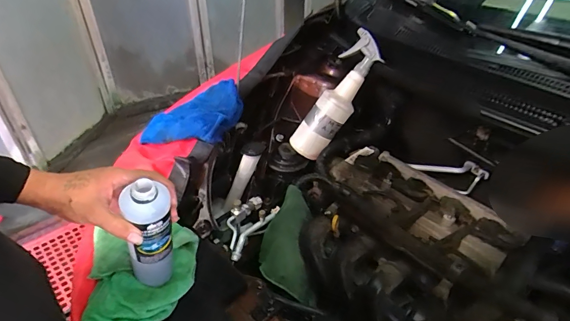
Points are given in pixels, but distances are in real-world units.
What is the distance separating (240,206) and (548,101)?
62.1cm

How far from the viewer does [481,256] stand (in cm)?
66.1

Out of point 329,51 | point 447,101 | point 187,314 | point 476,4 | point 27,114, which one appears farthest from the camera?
point 27,114

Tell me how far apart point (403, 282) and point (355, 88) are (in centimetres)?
41.4

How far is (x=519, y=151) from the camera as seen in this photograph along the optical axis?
81.0 cm

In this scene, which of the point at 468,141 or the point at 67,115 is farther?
the point at 67,115

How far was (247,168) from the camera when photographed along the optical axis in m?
0.86

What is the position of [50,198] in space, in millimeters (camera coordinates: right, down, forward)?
(-278, 45, 431)

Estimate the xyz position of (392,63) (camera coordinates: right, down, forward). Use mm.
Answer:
(230, -208, 800)

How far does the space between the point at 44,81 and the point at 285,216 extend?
1.60 metres

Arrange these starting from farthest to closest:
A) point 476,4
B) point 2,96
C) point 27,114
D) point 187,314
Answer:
point 27,114
point 2,96
point 476,4
point 187,314

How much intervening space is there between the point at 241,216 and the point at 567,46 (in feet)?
2.35

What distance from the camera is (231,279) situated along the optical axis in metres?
0.65

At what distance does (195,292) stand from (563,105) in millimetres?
678

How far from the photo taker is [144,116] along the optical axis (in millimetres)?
2358

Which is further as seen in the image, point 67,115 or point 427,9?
point 67,115

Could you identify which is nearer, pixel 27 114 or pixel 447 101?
pixel 447 101

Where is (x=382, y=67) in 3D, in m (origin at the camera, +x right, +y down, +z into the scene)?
(0.207, -0.197, 0.789)

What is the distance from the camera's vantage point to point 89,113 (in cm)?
187.5

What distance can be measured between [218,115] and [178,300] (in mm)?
398

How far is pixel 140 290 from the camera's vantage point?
1.799 ft

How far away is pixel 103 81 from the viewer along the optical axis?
2.03 m

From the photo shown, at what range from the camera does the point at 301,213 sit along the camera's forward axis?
771 millimetres
